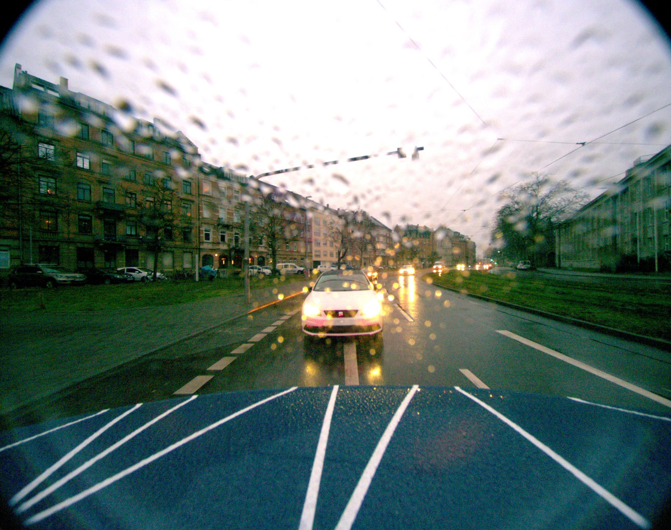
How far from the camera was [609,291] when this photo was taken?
11.5 metres

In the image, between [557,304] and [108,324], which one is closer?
[108,324]

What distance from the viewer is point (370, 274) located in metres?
26.1

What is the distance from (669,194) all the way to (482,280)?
23.2m

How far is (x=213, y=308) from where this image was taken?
30.8 ft

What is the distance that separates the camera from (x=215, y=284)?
1917cm

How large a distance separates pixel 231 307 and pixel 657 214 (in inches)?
1683

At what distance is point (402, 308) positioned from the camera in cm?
884

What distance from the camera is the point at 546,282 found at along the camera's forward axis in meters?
17.6

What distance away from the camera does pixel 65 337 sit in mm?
5506

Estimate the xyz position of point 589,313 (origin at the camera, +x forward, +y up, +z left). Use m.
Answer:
(6.79, -1.33, -7.27)

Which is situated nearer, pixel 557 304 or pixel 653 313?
pixel 653 313

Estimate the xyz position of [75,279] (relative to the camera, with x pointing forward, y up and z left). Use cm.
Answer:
(1620, -80, 1795)

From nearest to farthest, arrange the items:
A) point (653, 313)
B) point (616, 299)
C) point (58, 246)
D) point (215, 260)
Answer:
point (653, 313) < point (616, 299) < point (58, 246) < point (215, 260)

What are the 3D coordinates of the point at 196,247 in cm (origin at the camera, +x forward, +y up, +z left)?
(3527, 302, 2104)

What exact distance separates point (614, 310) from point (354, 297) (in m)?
8.42

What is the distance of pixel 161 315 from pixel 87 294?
9710 mm

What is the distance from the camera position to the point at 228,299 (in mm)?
11712

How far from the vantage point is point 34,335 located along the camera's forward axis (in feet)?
18.5

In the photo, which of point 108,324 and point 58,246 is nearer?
point 108,324

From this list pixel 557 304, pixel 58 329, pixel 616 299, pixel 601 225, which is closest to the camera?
pixel 58 329

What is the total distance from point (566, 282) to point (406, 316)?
16093 millimetres

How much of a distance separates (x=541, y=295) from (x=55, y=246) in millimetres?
40358
